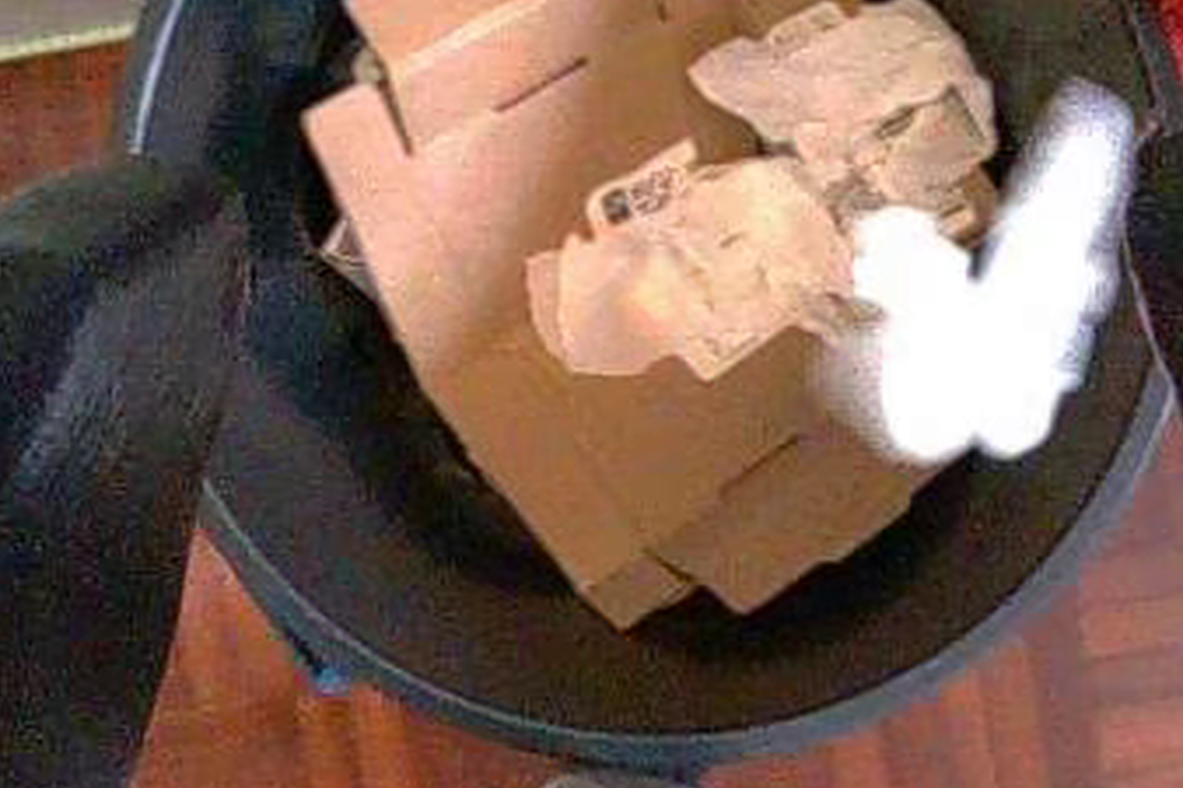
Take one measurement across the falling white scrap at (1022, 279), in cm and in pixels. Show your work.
Actual size ≈ 7.8 cm
Edge pixels: (855, 235), (1116, 304)
Apparent size = √((1116 - 855)² + (304 - 235)²) = 270 px
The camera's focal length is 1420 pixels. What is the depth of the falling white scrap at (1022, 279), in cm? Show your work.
Depth = focal length · actual size / apparent size = 1420 · 7.8 / 270 = 41.0 cm
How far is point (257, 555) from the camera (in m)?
0.375
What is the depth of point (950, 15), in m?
0.461
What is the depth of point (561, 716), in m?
0.393
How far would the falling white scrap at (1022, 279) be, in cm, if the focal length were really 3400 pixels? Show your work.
Depth = focal length · actual size / apparent size = 3400 · 7.8 / 270 = 98.2 cm
